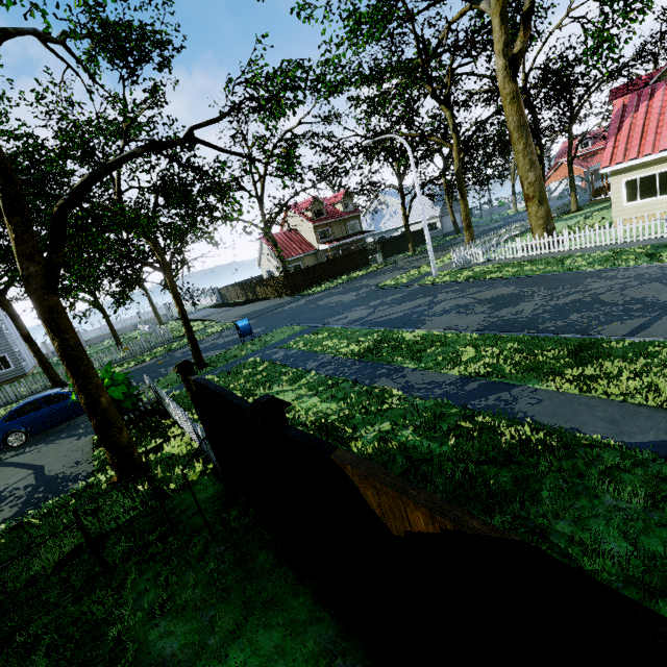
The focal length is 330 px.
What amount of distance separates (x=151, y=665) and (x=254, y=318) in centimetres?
2359

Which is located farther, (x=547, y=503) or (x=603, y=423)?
(x=603, y=423)

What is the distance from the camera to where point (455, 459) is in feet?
17.0

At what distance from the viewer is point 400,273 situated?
26938 mm

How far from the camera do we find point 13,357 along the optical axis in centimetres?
2836

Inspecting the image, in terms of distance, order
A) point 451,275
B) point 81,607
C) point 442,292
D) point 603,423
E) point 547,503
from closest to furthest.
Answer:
point 547,503, point 81,607, point 603,423, point 442,292, point 451,275

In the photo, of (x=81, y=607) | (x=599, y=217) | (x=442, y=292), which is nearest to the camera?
(x=81, y=607)

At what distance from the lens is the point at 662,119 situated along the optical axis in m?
16.8

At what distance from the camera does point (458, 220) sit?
4994 cm

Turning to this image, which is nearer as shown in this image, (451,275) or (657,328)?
(657,328)

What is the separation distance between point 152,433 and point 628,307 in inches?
541

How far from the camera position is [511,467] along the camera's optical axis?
482 cm

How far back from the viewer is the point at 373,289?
23.5 meters

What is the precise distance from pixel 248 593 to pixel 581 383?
20.9 feet

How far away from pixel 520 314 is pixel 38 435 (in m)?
18.7

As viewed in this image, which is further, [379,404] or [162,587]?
[379,404]

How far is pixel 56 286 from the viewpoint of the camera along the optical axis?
246 inches

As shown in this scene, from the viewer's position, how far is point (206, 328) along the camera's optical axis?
2812 cm

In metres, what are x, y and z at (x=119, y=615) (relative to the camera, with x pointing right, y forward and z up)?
(-2.73, 4.26, -3.60)

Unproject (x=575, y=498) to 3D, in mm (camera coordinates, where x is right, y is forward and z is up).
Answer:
(2952, 4062, -2012)

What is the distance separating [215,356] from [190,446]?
963cm

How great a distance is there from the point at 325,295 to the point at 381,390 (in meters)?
19.4

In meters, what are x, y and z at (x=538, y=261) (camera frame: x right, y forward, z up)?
(10.42, 16.97, 3.69)
